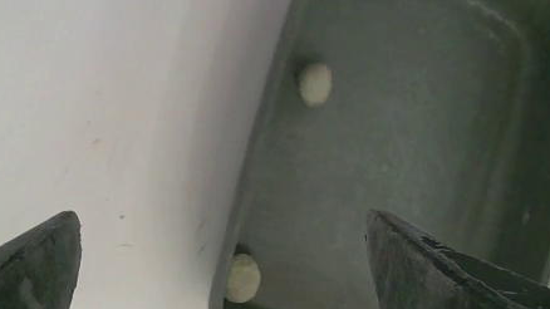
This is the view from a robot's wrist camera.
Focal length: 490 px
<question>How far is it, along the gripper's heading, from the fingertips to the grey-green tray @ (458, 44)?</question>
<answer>About 0.261 metres.</answer>
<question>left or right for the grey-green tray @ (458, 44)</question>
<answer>Right.</answer>
